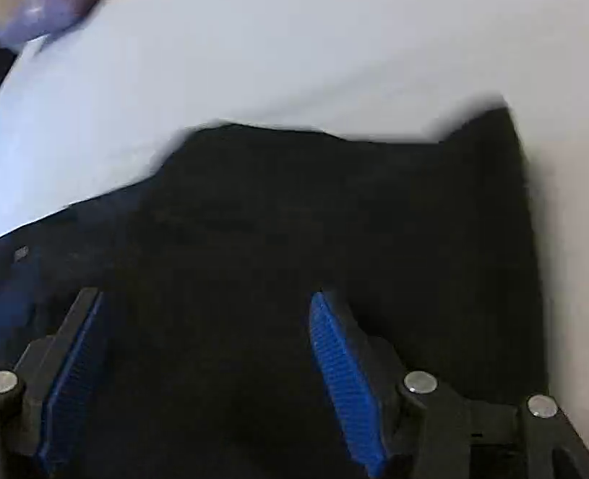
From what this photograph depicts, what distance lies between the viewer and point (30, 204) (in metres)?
0.540

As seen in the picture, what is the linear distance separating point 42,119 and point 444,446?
81.0 cm

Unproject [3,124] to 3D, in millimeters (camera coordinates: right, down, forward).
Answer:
(-693, -268, 880)

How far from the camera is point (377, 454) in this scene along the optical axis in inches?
2.94

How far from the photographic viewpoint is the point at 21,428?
0.064 metres

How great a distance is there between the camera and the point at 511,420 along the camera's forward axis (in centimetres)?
8.1

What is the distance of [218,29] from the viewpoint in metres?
0.430

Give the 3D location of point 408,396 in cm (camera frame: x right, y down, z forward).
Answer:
(2.3, 3.1, 8.2)

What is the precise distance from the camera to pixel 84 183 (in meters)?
0.466

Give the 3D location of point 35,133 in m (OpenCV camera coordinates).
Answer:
(-0.450, -0.180, 0.669)

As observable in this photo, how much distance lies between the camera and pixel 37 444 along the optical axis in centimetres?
6.2

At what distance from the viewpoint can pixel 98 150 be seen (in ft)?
1.559

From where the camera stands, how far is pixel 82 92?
60.1 centimetres
